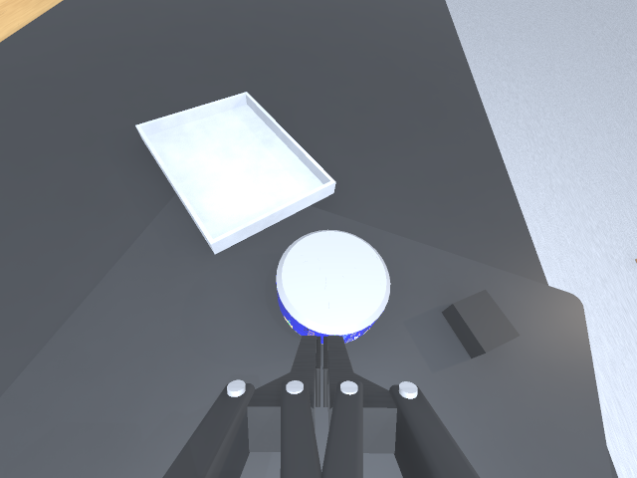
The difference in camera distance, the point at x=565, y=117 minus the can near x=331, y=285, is 145.1 cm.
The depth at the block near x=479, y=324 is 22.0 cm.
When the tray near x=234, y=167 and the point at x=338, y=265 are compared by distance to the camera, the closer is the point at x=338, y=265.
